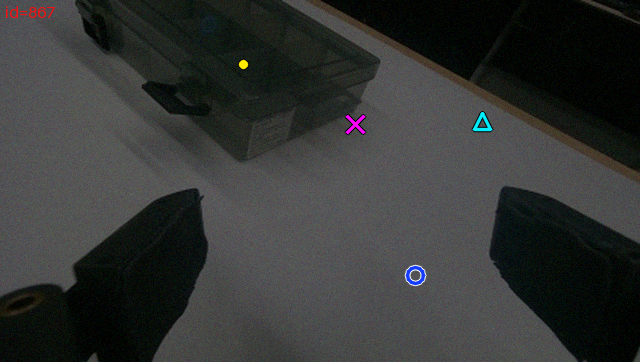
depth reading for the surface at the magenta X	268 mm.
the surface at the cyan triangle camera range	342 mm.
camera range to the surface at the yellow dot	198 mm.
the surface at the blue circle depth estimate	178 mm.
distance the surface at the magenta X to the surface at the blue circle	135 mm.
